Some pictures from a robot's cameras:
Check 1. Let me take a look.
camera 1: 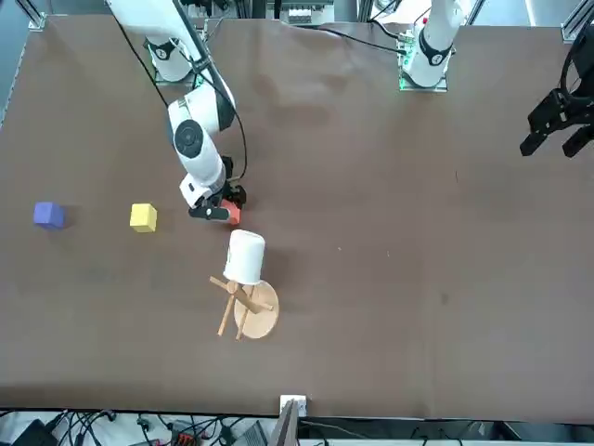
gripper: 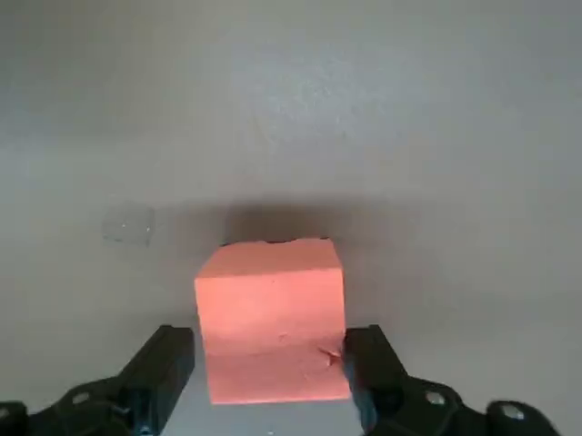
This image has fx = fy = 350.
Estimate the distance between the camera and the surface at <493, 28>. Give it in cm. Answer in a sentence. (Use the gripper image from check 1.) The camera sees the surface at <493, 28> at a depth of 18.2cm.
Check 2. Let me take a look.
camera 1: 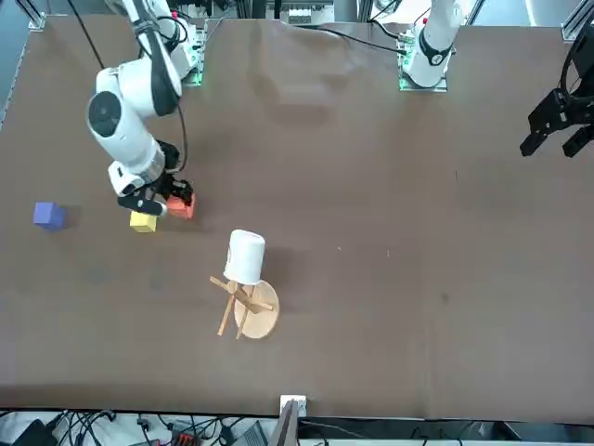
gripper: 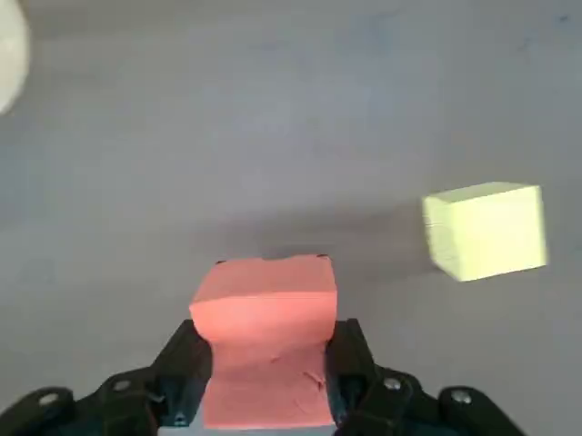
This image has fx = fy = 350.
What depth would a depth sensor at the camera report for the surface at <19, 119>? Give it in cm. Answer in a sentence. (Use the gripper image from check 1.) Along the camera's viewing axis, the surface at <19, 119> is 19.6cm out.
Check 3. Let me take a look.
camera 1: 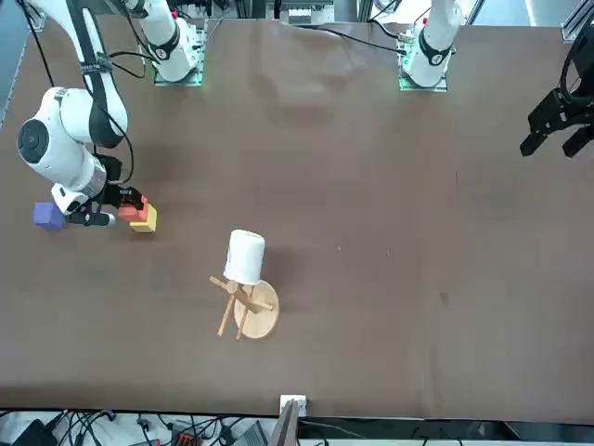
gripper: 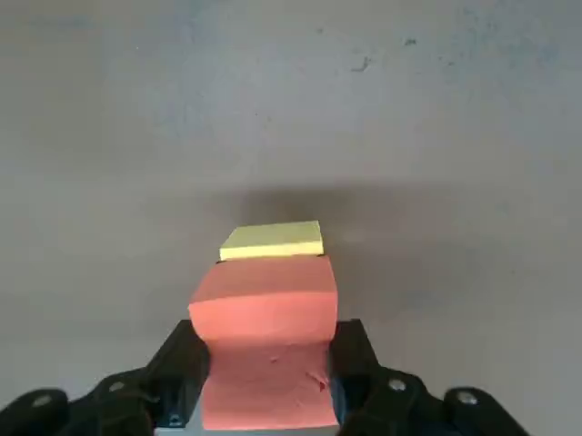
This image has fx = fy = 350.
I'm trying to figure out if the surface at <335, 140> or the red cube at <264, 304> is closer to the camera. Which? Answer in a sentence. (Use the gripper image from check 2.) Looking at the surface at <335, 140> and the red cube at <264, 304>, what sits nearer the lens is the red cube at <264, 304>.
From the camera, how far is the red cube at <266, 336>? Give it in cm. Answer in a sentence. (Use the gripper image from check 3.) The distance between the lens and the red cube at <266, 336> is 12.7cm.
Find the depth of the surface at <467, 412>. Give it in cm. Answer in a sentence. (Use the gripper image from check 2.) Seen from the camera, the surface at <467, 412> lies at a depth of 8.6cm.
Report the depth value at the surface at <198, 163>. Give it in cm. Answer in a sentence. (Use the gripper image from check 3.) In camera coordinates, the surface at <198, 163> has a depth of 25.5cm.
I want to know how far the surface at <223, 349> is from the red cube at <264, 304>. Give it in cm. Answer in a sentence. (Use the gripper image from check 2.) The 3D distance between the surface at <223, 349> and the red cube at <264, 304> comes to 2.4cm.
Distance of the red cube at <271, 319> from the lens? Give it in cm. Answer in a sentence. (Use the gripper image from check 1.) From the lens, the red cube at <271, 319> is about 14.3cm away.
